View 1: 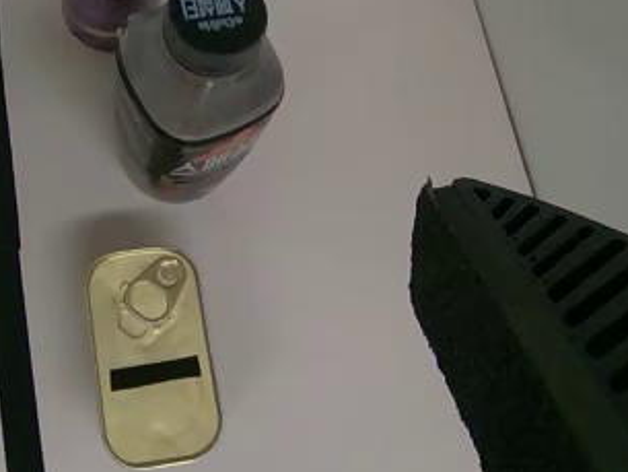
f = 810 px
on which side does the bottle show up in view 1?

left

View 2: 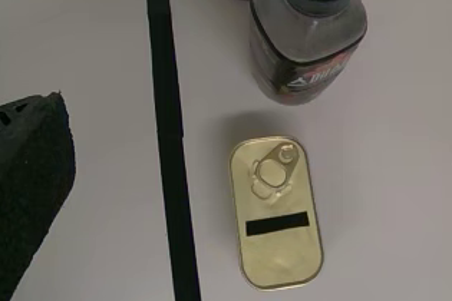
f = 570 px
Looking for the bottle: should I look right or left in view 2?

right

